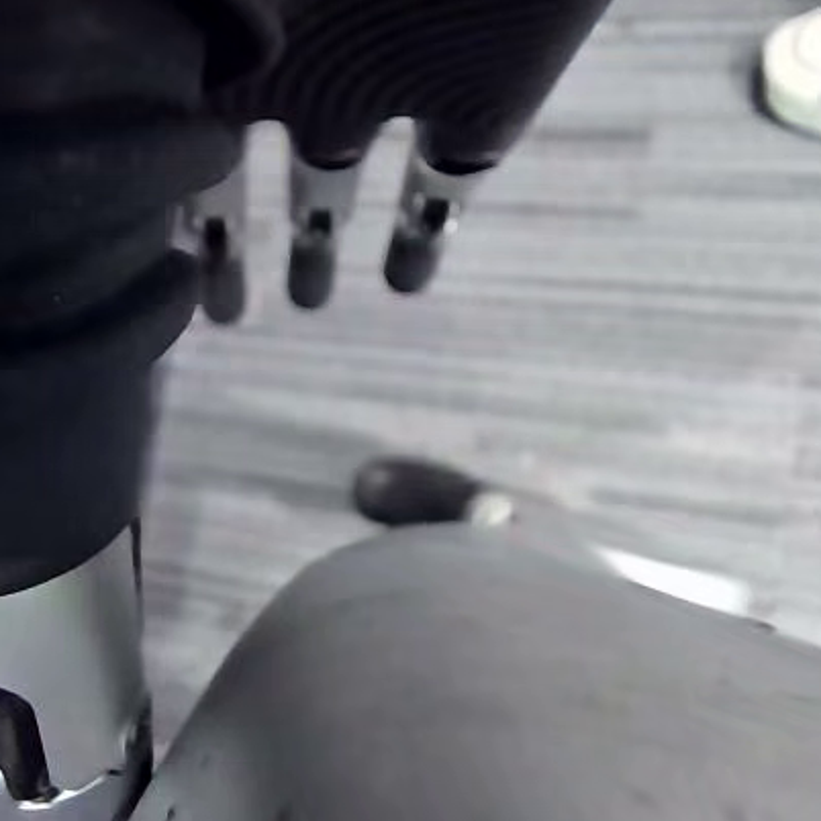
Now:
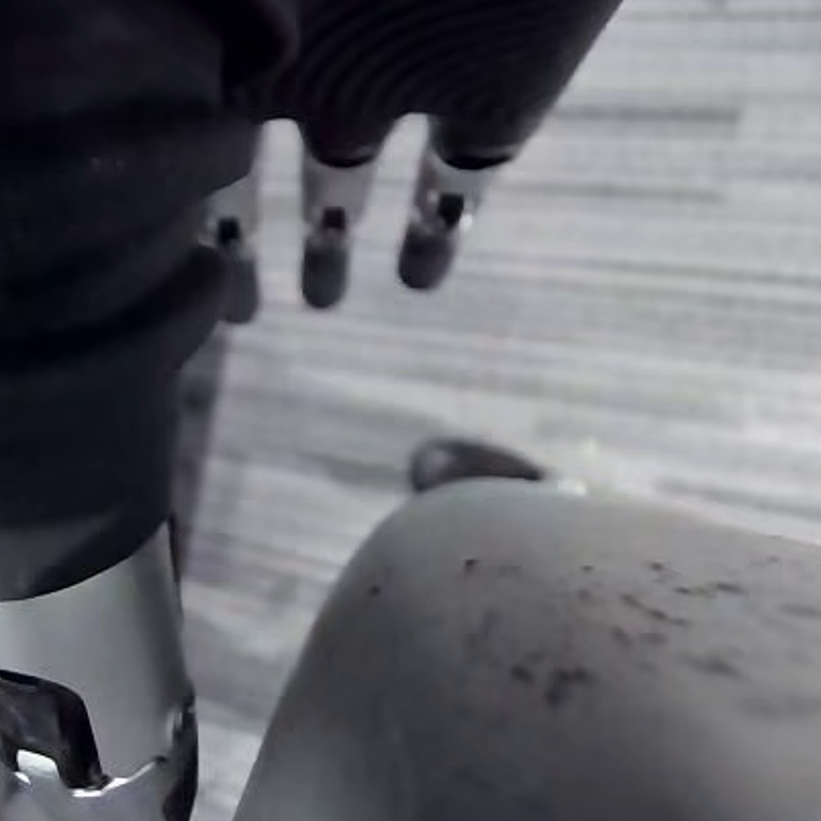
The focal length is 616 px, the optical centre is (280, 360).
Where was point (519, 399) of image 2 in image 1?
[456, 414]
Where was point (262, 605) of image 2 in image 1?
[205, 633]
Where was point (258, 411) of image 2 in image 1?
[200, 434]
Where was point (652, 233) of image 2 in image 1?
[575, 249]
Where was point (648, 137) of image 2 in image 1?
[567, 157]
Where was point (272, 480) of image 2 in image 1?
[215, 506]
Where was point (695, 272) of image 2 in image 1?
[616, 285]
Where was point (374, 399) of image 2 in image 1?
[315, 419]
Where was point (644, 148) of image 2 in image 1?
[563, 167]
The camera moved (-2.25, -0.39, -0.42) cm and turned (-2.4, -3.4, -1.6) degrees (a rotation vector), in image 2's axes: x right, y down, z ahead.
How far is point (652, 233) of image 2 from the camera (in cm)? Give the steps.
In image 1: (575, 249)
Lens distortion: small
Corrected for the turn = (575, 249) rotated by (2.4, 3.4, 1.6) degrees = (628, 227)
Shift in x = 628 - 652 = -24 px
Pixels from centre = 628 - 280 = 348 px
Depth = (focal length · move right - pixels from centre · move ahead) / shift = (616 · (-2.25) - 348 · (-0.42)) / (-24) = (-1386 - (-146.16)) / (-24) = -1239.84 / (-24) = 51.7 cm
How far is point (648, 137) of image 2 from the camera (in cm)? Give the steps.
In image 1: (567, 157)
Lens distortion: small
Corrected for the turn = (567, 157) rotated by (2.4, 3.4, 1.6) degrees = (624, 130)
Shift in x = 624 - 648 = -24 px
Pixels from centre = 624 - 280 = 344 px
Depth = (focal length · move right - pixels from centre · move ahead) / shift = (616 · (-2.25) - 344 · (-0.42)) / (-24) = (-1386 - (-144.48)) / (-24) = -1241.52 / (-24) = 51.7 cm
